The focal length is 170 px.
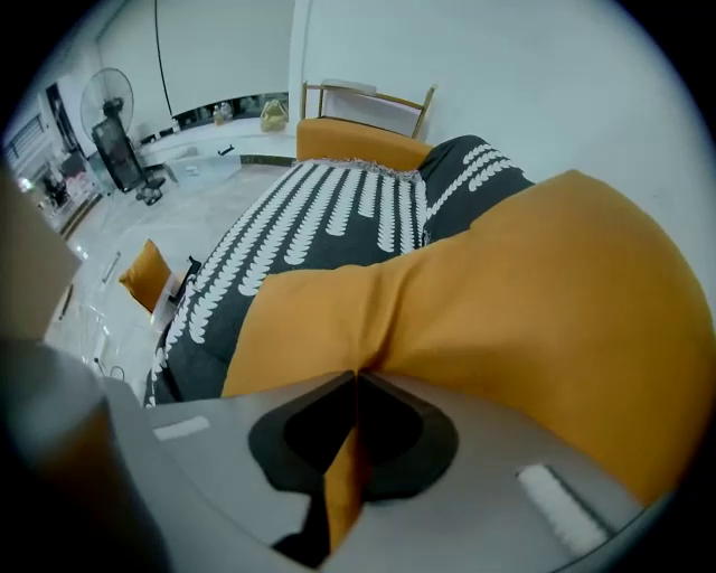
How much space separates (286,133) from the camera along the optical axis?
1.000m

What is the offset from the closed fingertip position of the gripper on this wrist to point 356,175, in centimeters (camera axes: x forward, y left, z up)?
(46.9, 0.2, 46.9)

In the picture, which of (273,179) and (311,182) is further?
(273,179)

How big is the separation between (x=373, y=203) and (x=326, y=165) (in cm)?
29.9

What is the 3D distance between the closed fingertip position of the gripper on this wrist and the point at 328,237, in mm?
346

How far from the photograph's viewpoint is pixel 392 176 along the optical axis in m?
0.585

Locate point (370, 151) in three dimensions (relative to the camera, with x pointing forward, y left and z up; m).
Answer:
(0.527, -0.045, 0.490)

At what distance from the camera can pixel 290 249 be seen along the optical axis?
14.29 inches

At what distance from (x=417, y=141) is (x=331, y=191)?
38.7 centimetres

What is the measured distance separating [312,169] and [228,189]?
1.005 m

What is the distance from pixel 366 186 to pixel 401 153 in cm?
18.2

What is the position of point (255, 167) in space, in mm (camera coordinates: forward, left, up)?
(1223, 943, 1078)

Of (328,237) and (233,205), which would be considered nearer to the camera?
(328,237)

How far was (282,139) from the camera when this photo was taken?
3.407 feet

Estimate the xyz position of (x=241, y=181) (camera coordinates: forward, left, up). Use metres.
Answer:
(1.094, 0.962, 0.845)

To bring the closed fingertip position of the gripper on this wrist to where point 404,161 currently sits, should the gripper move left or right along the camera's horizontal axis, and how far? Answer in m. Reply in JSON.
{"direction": "right", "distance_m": 0.176}

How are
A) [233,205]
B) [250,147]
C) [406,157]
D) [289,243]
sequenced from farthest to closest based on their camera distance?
1. [250,147]
2. [233,205]
3. [406,157]
4. [289,243]

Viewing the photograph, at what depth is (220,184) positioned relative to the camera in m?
1.056

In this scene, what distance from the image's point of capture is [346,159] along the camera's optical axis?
0.567 metres

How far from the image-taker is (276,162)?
122.1cm

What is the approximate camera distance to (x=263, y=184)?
1.103m

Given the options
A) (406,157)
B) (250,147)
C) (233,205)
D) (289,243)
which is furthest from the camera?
(250,147)

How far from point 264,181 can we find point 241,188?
19.2 cm

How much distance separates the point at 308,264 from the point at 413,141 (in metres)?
0.598

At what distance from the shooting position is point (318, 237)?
39.5cm

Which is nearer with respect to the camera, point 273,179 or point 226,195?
point 226,195
